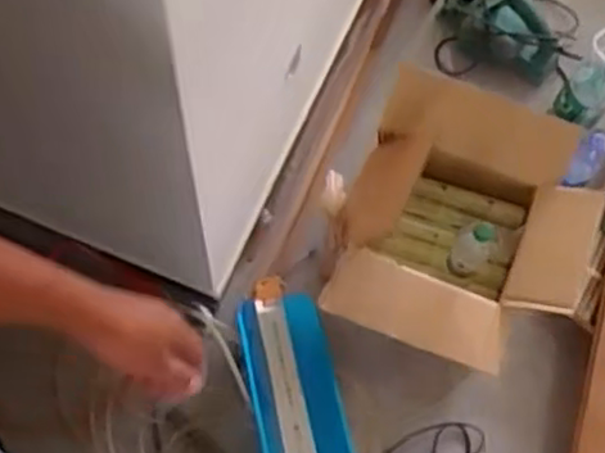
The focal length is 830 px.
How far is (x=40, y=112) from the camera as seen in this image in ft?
3.794

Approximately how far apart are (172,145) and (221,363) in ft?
1.716

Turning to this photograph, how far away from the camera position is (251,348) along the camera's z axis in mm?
1569

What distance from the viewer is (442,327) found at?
138.8 centimetres

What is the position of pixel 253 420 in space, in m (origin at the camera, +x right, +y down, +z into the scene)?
(-0.089, 0.352, 1.509)

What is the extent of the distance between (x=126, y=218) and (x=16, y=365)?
366 mm

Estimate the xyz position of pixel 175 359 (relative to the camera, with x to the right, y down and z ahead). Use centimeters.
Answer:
(-10.9, 11.4, 70.7)

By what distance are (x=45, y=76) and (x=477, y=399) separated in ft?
3.183

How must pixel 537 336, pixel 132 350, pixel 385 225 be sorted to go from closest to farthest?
pixel 132 350
pixel 385 225
pixel 537 336

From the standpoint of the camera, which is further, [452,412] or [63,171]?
[452,412]

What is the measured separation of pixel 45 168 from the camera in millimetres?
1226

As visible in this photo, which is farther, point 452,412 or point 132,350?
point 452,412

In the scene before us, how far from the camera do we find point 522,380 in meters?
1.586

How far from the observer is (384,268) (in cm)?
143.8

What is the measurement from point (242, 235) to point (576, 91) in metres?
0.723

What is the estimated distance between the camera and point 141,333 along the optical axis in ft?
2.234

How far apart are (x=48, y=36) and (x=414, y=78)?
0.725m

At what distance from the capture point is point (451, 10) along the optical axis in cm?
181.8

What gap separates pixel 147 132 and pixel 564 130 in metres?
0.764

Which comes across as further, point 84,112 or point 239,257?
point 239,257

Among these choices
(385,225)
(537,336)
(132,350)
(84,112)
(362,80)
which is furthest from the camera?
(362,80)

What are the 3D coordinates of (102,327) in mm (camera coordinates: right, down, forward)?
(-158, 80, 653)

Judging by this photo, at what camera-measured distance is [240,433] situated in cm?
150.5
